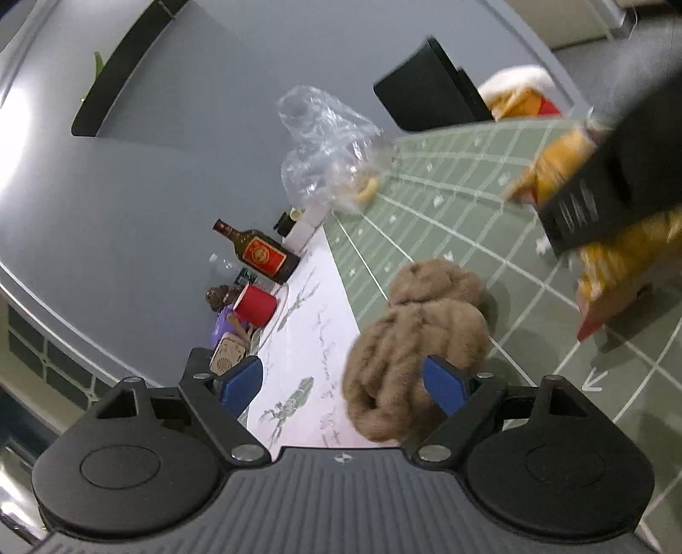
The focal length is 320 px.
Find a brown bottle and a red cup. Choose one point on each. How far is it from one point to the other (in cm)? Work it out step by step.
Brown bottle: pixel (254, 249), depth ≈ 81.9 cm
Red cup: pixel (256, 306), depth ≈ 75.8 cm
Difference in the image plane ≈ 14.9 cm
Depth difference = 81.9 - 75.8 = 6.1 cm
Total distance = √(difference in the image plane² + depth difference²) = √(14.9² + 6.1²) = 16.1 cm
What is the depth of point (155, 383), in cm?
112.3
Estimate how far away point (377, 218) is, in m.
0.500
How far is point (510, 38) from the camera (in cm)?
81.5
